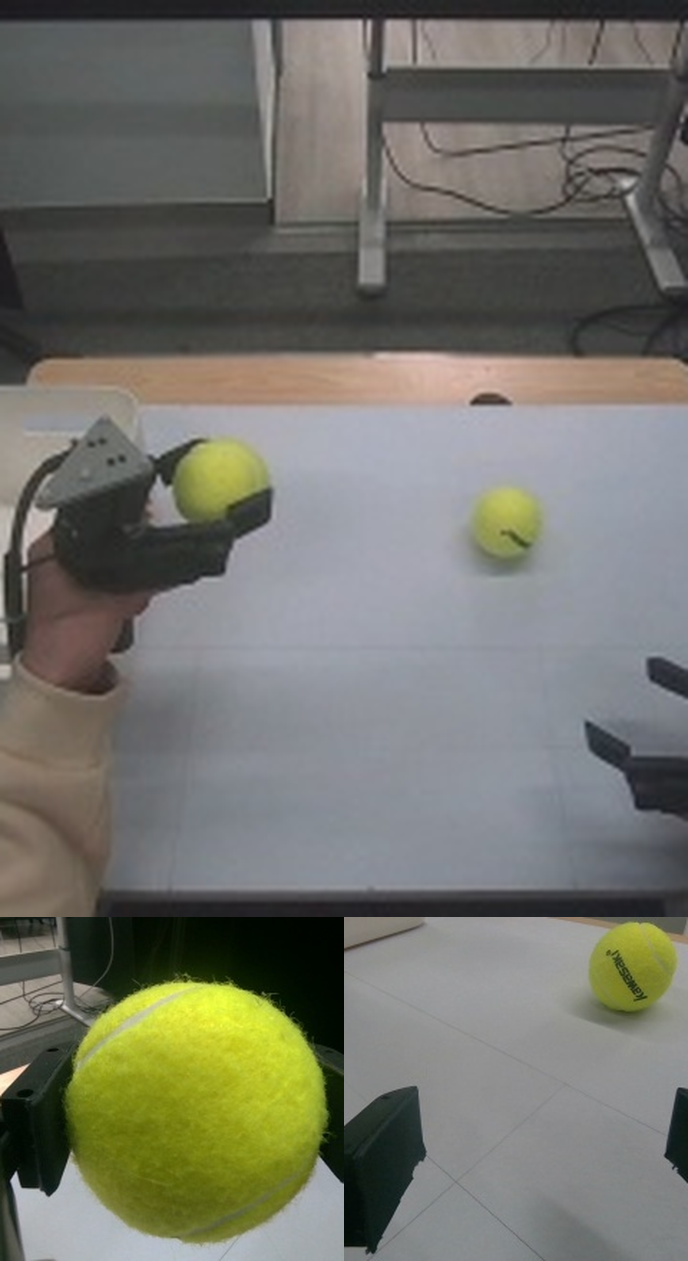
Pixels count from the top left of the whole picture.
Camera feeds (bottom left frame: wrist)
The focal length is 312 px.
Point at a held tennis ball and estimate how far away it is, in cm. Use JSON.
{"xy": [195, 1106], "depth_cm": 7.0}
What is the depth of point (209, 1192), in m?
0.07
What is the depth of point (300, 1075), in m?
0.08
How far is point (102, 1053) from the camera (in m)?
0.08
